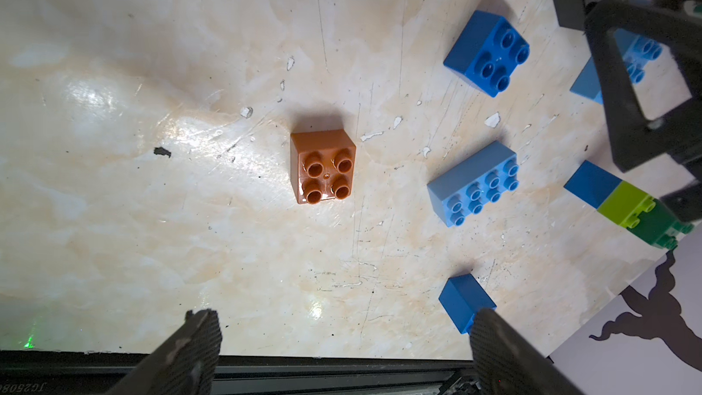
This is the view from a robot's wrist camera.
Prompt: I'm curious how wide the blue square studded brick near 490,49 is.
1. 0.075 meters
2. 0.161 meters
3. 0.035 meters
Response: 3

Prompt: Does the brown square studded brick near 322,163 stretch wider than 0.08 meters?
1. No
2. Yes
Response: 1

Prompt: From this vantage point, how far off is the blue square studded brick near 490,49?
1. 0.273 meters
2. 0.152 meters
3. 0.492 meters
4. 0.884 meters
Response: 2

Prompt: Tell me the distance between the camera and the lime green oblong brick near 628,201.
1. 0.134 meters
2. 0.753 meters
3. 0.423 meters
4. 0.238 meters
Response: 4

